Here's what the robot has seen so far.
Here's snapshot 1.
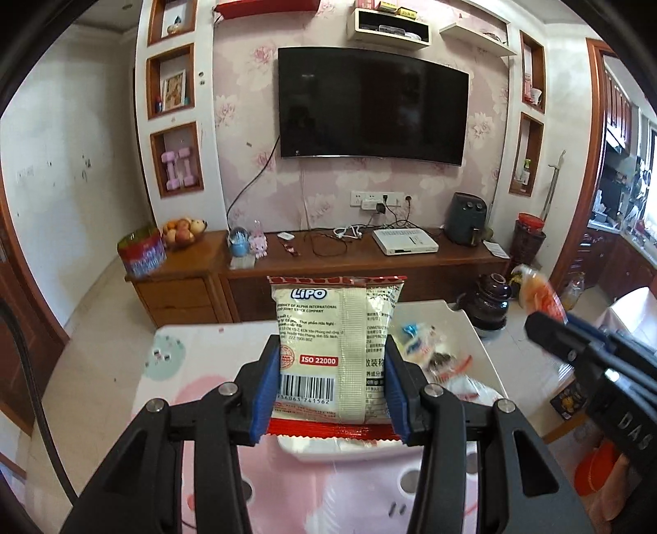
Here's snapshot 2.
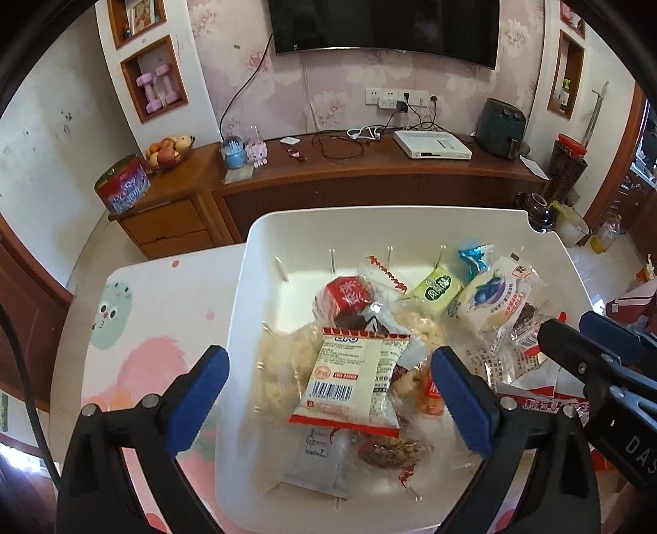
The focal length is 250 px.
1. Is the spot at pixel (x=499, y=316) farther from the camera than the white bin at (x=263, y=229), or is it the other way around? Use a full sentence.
Between the spot at pixel (x=499, y=316) and the white bin at (x=263, y=229), the more distant from the lens is the white bin at (x=263, y=229).
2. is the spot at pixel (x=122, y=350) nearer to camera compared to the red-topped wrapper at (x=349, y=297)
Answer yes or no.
no
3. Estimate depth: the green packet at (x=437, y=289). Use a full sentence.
In camera coordinates, the green packet at (x=437, y=289) has a depth of 0.241m.
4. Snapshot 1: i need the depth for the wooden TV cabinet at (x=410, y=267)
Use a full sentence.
Looking through the camera, the wooden TV cabinet at (x=410, y=267) is about 1.283m away.
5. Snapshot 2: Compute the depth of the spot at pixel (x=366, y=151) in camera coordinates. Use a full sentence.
The depth of the spot at pixel (x=366, y=151) is 1.010m.
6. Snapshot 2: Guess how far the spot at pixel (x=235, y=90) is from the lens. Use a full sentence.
Seen from the camera, the spot at pixel (x=235, y=90) lies at a depth of 0.899m.
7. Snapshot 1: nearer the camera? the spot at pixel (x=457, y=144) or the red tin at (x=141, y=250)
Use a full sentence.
Weighing the spot at pixel (x=457, y=144) against the red tin at (x=141, y=250) for camera distance, the nearer is the red tin at (x=141, y=250).
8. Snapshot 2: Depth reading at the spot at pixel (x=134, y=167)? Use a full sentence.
The spot at pixel (x=134, y=167) has a depth from the camera of 0.707m.
